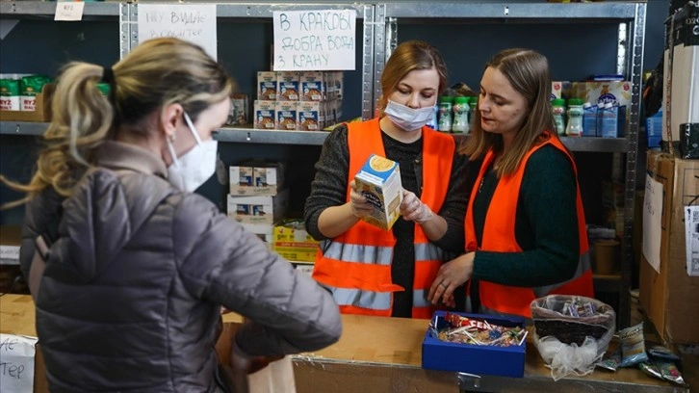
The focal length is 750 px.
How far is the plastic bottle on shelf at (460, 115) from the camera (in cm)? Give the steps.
Opposite edges: (462, 96), (460, 133)
True size ≈ 13.7 cm
Apparent size = sqrt((462 - 460)^2 + (133 - 96)^2) = 37 px
Depth = focal length * true size / apparent size = 750 * 13.7 / 37 = 277.7 cm
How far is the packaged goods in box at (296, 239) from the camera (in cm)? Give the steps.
Opposite edges: (272, 243), (319, 243)
True size ≈ 18.9 cm
Apparent size = 319 - 272 = 47 px
Depth = focal length * true size / apparent size = 750 * 18.9 / 47 = 301.6 cm
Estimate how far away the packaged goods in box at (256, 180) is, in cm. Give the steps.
Opposite edges: (228, 178), (284, 178)
True size ≈ 23.2 cm
Apparent size = 284 - 228 = 56 px
Depth = focal length * true size / apparent size = 750 * 23.2 / 56 = 310.7 cm
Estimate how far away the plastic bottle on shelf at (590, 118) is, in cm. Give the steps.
Opposite edges: (591, 104), (590, 136)
True size ≈ 11.7 cm
Apparent size = sqrt((591 - 590)^2 + (136 - 104)^2) = 32 px
Depth = focal length * true size / apparent size = 750 * 11.7 / 32 = 274.2 cm
